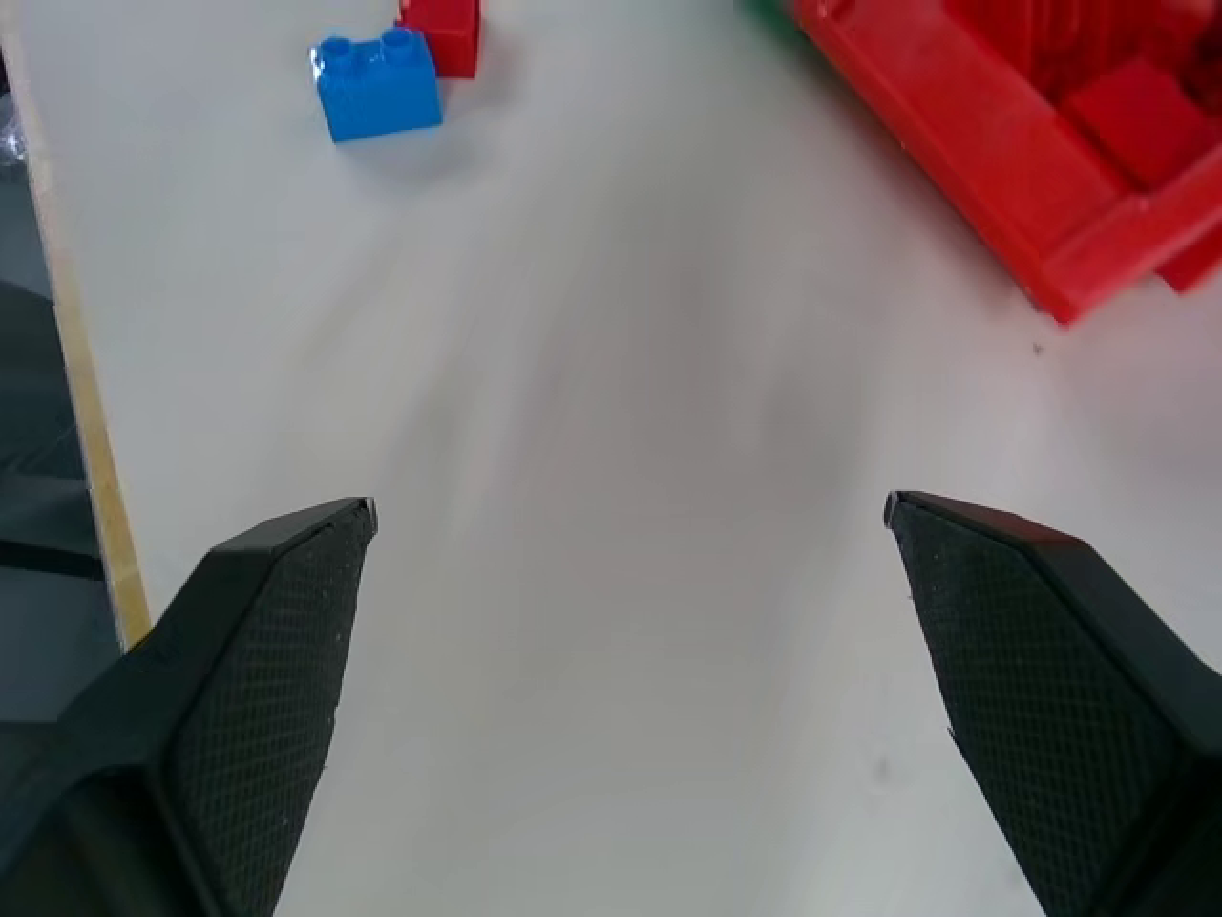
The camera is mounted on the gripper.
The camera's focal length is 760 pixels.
How far from the camera would you say the red block seen at (447, 42) is? Give it in m.

approximately 0.213 metres

To pick up the small blue block seen at (375, 85), how wide is it across? Give it in m.

approximately 0.031 metres

Where along the depth axis is the small blue block seen at (375, 85), counting from the camera? Give it in m.

approximately 0.199 metres

